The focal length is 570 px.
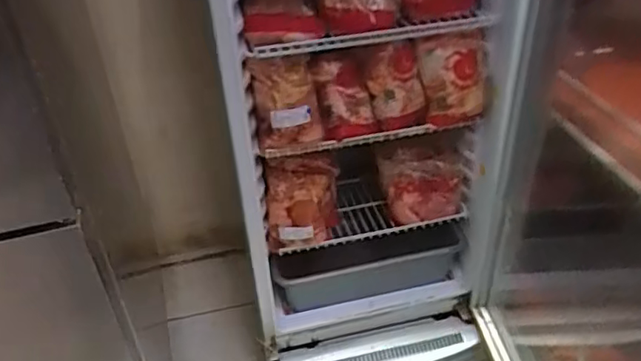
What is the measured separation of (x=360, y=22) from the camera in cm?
99.7

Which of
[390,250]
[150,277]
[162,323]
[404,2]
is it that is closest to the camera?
[404,2]

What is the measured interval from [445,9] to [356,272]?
60.8cm

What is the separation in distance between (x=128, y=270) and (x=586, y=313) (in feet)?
4.85

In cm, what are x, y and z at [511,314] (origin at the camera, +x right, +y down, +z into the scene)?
(47.3, 33.2, 142.0)

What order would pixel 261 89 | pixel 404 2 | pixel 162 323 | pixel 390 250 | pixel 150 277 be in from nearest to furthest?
1. pixel 261 89
2. pixel 404 2
3. pixel 390 250
4. pixel 162 323
5. pixel 150 277

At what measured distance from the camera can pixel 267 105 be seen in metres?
1.05

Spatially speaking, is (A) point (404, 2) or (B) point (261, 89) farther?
(A) point (404, 2)

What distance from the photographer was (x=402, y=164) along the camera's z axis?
1233mm

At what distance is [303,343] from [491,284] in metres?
0.48

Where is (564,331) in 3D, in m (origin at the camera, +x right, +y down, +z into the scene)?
(0.592, 0.365, 1.388)

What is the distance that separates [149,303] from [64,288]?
90.9cm

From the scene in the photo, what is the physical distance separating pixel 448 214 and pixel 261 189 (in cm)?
42.1

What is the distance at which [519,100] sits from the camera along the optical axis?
1152 mm

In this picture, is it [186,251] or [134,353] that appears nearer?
[134,353]

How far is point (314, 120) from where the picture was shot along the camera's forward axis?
104.0 centimetres

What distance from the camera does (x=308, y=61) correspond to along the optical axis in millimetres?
1015

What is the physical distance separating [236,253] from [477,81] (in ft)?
3.79

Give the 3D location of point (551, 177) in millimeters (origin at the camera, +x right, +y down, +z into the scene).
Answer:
(501, -7, 1243)

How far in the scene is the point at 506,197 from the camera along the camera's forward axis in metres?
1.29

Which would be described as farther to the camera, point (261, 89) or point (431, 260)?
point (431, 260)

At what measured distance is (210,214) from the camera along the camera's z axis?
6.253 feet

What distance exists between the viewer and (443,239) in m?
1.30
